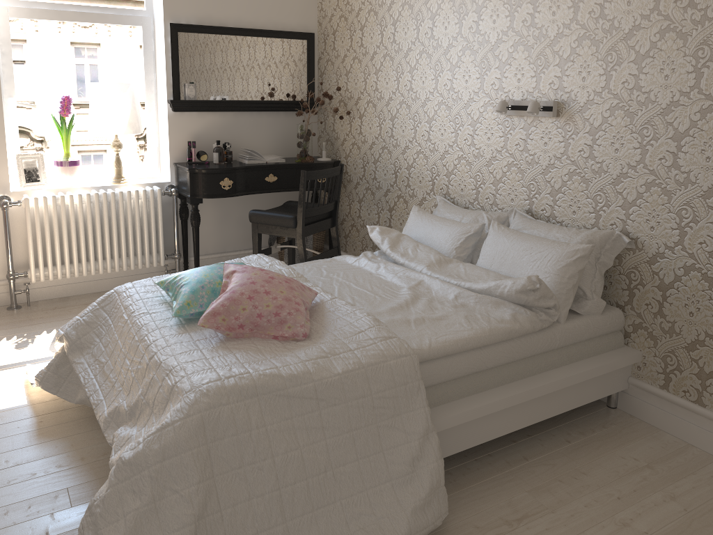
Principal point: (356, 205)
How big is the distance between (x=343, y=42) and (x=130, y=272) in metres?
2.13

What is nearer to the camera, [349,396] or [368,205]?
[349,396]

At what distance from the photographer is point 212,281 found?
221 centimetres

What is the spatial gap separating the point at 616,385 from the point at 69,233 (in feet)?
10.6

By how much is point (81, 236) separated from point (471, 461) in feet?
8.93

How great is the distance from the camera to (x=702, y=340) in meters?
2.26

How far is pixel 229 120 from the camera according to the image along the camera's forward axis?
4314 millimetres

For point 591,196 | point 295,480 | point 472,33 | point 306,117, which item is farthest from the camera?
point 306,117

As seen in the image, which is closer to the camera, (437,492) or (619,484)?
(437,492)

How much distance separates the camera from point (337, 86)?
4.14 metres

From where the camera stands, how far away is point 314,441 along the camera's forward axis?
1706 millimetres

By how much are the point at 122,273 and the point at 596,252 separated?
300 cm

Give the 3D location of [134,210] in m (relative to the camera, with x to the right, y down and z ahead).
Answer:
(-1.44, 0.03, 3.98)

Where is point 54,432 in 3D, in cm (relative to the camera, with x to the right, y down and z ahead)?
(-116, 87, 235)

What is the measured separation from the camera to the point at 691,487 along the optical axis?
2060 millimetres

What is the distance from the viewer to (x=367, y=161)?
4.12 meters

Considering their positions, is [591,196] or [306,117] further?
[306,117]

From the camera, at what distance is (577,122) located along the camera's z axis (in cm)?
265

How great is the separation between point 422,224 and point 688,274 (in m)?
1.24

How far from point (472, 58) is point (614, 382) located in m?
1.69

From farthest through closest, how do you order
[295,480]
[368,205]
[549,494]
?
[368,205]
[549,494]
[295,480]

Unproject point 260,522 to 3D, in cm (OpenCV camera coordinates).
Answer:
(-24, 81, 157)

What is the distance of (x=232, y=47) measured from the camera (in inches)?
167
